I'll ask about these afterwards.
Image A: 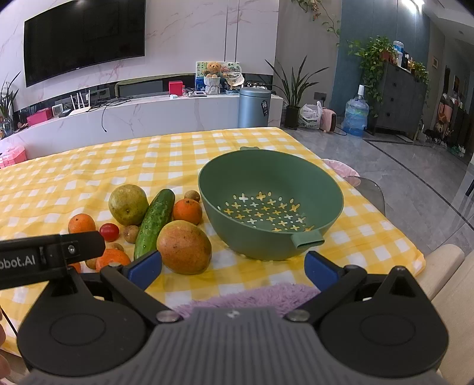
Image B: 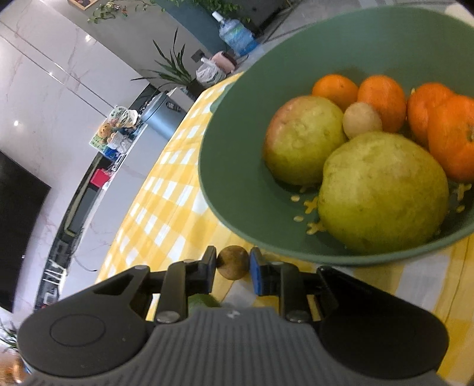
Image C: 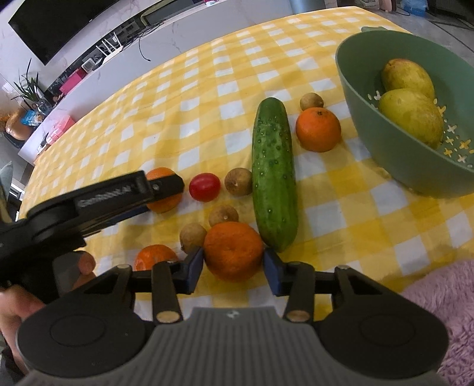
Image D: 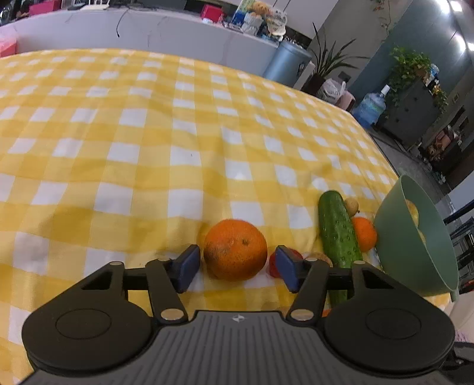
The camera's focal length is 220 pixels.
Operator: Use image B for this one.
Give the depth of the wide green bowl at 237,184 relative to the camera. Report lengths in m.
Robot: The distance between the camera and the wide green bowl at 237,184 comes out to 0.13 m.
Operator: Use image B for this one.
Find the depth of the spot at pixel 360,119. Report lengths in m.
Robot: The distance between the lens and the spot at pixel 360,119 is 0.10 m.
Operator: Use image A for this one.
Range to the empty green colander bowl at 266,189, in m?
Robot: Judging by eye, the empty green colander bowl at 266,189 is 0.39 m from the camera.
